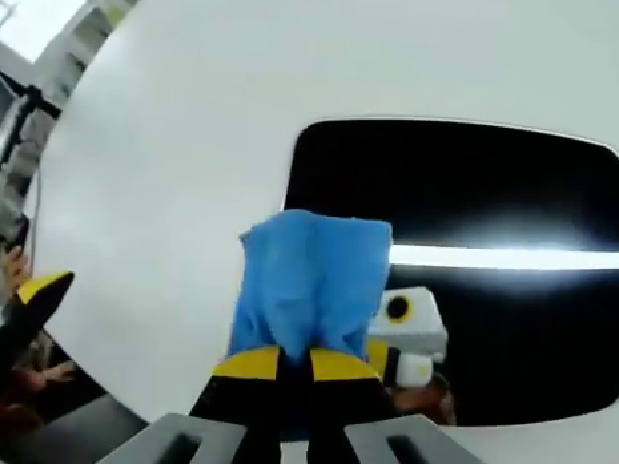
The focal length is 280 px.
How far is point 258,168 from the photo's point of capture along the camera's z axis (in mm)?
180

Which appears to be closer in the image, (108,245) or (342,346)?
(342,346)

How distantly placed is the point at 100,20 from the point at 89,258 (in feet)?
15.37

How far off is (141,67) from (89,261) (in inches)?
11.29

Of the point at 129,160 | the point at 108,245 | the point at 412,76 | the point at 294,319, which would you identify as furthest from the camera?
the point at 129,160

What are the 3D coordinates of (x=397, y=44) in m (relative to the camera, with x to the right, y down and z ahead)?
(0.072, -0.142, 0.174)

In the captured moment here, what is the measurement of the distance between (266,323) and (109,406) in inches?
7.47

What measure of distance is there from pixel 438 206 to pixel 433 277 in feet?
0.12

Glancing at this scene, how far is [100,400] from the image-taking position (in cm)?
15.8

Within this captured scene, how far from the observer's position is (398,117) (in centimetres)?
15.8

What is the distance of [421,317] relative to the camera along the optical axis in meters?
0.12

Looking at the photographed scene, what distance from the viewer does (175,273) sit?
180 mm

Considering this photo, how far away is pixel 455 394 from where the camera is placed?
0.11m

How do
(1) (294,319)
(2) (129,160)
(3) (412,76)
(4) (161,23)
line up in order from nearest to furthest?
1. (1) (294,319)
2. (3) (412,76)
3. (2) (129,160)
4. (4) (161,23)

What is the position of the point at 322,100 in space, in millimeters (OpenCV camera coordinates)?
(11, -91, 179)

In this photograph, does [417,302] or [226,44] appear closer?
[417,302]

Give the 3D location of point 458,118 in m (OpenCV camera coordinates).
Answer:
(0.093, -0.068, 0.145)

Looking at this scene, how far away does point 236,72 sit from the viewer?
0.22m

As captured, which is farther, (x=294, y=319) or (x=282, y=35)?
(x=282, y=35)

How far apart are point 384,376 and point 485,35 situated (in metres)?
0.25

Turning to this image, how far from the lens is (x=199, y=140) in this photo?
0.680ft

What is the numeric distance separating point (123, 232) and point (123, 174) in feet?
0.22

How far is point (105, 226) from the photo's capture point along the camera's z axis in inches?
8.77
